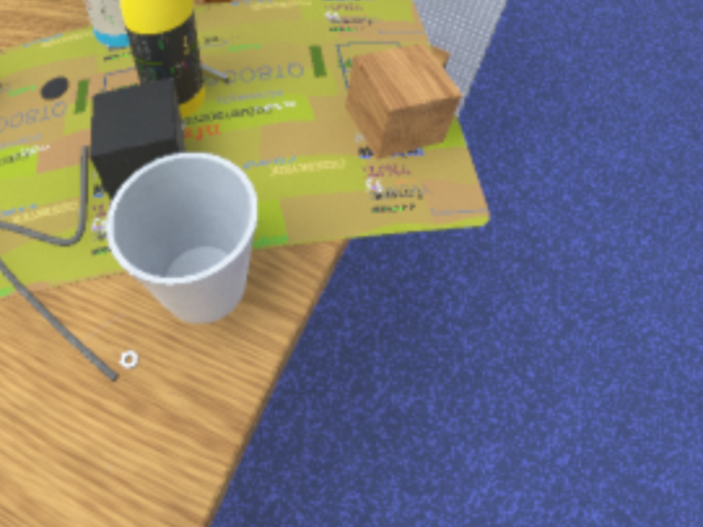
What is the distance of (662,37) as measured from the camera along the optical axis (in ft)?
5.396

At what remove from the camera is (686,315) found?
45.36 inches

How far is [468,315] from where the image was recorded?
42.69 inches

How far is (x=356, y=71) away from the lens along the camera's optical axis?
38.8 cm

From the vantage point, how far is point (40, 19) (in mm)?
468

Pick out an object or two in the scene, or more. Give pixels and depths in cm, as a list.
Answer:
- cup [188, 232]: 34.7 cm
- cube [133, 131]: 33.9 cm
- coin [55, 89]: 42.2 cm
- bottle [162, 16]: 32.6 cm

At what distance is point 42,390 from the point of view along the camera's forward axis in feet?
1.035

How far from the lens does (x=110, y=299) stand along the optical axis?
1.137ft

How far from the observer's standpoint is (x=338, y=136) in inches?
16.51

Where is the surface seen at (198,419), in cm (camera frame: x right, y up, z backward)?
(-9.1, -8.9, -31.8)

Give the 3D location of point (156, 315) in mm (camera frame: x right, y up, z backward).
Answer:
(-123, -29, -344)
